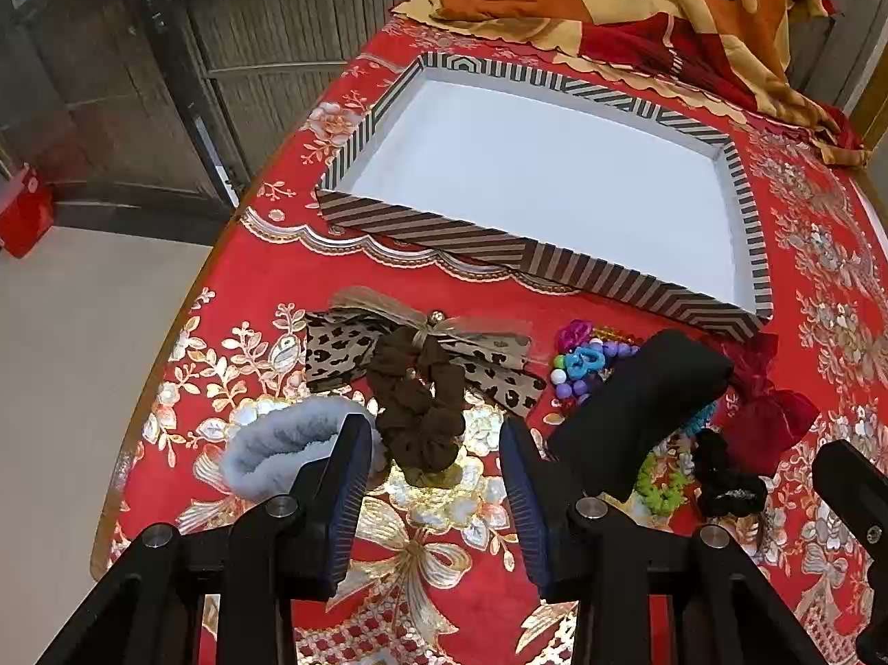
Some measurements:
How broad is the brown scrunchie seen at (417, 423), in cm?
4.7

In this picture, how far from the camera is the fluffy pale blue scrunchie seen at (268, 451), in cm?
19.1

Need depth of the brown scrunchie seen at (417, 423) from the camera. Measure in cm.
20.4

